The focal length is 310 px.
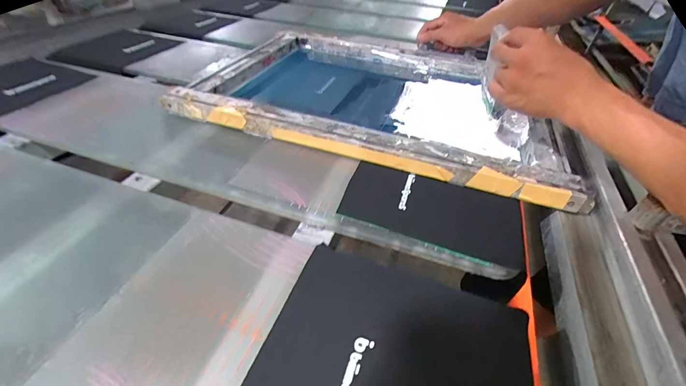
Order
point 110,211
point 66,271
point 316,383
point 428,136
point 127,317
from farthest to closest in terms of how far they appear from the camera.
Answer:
point 428,136 → point 110,211 → point 66,271 → point 127,317 → point 316,383

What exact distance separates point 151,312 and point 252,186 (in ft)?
0.51

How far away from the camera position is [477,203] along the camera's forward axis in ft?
1.18

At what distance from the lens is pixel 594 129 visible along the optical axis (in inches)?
12.35

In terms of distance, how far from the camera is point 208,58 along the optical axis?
0.62 m

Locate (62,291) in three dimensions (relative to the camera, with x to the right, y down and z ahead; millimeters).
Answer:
(-227, 80, 251)

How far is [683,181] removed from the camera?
263mm

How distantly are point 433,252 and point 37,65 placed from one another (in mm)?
704

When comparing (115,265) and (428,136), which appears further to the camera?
(428,136)

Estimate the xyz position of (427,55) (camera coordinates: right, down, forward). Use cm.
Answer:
(16.8, -27.4, 62.0)

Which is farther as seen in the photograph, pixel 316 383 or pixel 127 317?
pixel 127 317

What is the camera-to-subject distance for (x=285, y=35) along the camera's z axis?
659 millimetres

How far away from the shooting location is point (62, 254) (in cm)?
27.8

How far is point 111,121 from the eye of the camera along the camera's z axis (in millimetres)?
426

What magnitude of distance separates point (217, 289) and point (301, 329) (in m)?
0.08

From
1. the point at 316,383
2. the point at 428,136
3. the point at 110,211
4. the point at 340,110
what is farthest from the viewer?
the point at 340,110

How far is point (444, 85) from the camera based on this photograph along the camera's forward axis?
0.56 m

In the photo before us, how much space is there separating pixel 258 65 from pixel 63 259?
16.50 inches

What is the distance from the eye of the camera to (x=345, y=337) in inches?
9.35

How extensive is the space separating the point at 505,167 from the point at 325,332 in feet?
0.89

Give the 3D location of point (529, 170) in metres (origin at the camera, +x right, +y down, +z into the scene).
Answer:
(0.214, -0.025, 0.355)

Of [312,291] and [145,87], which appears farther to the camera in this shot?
[145,87]

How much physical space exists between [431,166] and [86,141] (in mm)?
429
